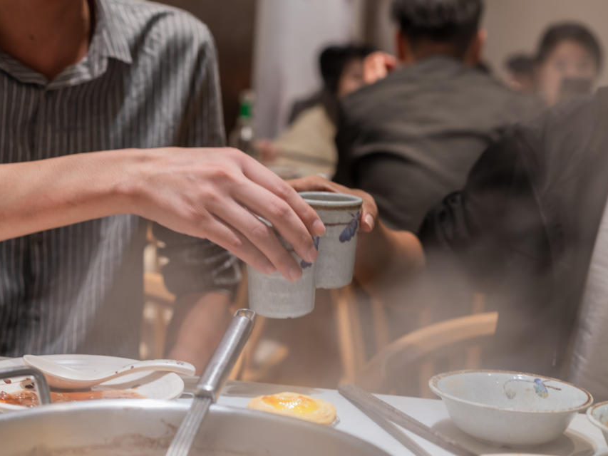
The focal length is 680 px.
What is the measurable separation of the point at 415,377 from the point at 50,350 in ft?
2.32

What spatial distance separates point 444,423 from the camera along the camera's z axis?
2.56 ft

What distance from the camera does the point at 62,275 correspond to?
50.1 inches

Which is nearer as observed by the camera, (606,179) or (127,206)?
(127,206)

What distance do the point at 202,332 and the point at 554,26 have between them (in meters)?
3.67

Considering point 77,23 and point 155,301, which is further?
point 155,301

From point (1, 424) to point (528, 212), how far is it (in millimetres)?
991

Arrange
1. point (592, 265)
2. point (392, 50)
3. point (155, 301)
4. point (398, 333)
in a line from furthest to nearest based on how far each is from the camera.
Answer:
point (392, 50)
point (398, 333)
point (155, 301)
point (592, 265)

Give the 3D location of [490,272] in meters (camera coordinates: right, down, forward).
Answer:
(0.36, 0.09, 1.33)

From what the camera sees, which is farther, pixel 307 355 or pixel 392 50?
pixel 392 50

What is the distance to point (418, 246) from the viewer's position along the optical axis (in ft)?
4.42

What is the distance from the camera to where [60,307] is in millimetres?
1274

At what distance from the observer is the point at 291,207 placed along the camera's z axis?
0.78 metres

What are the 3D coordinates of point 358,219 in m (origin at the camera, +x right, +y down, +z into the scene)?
(0.07, -0.01, 0.87)

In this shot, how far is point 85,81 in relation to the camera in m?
1.24

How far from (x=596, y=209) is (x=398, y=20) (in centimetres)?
139

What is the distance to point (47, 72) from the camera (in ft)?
4.06

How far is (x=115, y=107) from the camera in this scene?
130cm

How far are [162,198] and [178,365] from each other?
0.65ft

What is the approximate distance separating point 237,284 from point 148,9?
0.59 metres

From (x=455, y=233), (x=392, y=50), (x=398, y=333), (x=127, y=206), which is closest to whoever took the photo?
(x=127, y=206)

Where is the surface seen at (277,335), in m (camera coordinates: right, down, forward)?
(-0.12, 0.50, 3.16)

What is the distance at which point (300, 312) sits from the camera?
83 centimetres
